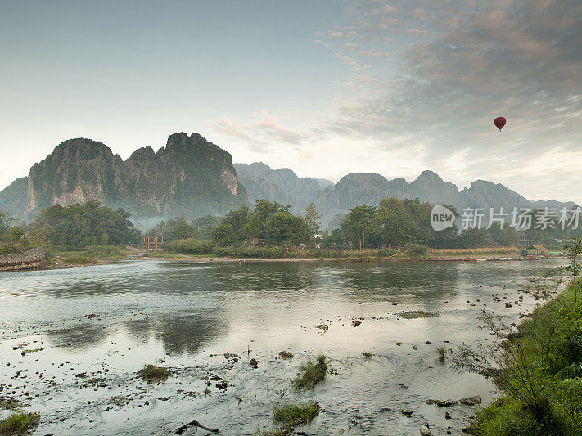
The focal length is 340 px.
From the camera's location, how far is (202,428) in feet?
31.7

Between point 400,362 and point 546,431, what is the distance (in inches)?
321

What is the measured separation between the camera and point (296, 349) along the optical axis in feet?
55.1

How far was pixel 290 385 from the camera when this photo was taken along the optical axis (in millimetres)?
12560

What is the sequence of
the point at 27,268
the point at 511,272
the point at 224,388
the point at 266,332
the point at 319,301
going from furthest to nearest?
the point at 27,268 → the point at 511,272 → the point at 319,301 → the point at 266,332 → the point at 224,388

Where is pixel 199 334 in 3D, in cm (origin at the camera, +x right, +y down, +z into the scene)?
(-550, 700, 2003)

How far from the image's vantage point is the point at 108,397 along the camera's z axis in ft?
38.1

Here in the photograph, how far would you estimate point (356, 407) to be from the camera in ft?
35.8

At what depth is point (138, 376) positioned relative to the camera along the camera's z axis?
13452 mm

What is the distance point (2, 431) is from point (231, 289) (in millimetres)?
30418

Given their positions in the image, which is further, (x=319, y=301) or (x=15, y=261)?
(x=15, y=261)

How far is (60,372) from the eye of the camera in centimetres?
1385

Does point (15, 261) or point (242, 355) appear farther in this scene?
point (15, 261)

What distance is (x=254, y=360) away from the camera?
14959mm

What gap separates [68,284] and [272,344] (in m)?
40.1

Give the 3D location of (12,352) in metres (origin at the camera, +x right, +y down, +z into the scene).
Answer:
(-14.04, 6.80, 16.69)

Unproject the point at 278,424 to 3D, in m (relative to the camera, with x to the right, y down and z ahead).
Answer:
(-0.36, 6.05, 9.78)

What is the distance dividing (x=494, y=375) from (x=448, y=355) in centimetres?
305

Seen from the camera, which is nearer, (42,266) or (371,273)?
(371,273)

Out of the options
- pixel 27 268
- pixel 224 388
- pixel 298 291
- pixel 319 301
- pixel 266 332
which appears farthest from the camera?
pixel 27 268

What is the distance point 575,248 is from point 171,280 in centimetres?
4843

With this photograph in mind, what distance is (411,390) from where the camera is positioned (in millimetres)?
12079

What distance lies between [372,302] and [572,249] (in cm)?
1875
